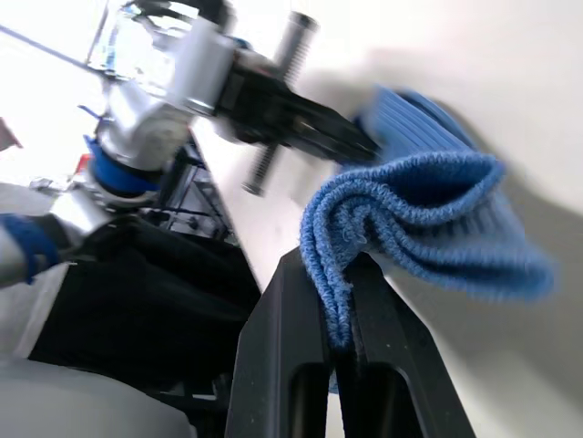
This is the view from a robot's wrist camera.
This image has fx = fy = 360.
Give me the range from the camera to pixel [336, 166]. 24.7 centimetres
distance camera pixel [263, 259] 29.0 centimetres
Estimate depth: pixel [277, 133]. 22.1 centimetres
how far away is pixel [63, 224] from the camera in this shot 33.0 centimetres
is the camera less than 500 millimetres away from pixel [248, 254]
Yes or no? yes
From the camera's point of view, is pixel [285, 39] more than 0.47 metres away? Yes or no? no
